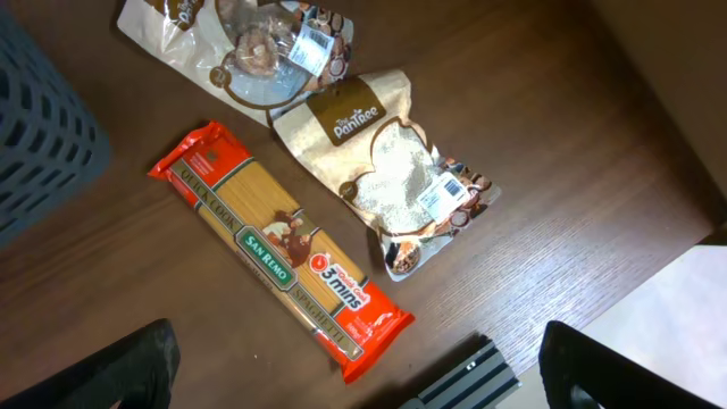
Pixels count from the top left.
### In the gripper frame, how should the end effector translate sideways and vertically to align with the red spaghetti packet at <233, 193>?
left: 13.5 cm; down: 7.9 cm

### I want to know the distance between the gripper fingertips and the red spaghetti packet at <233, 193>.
32.3 cm

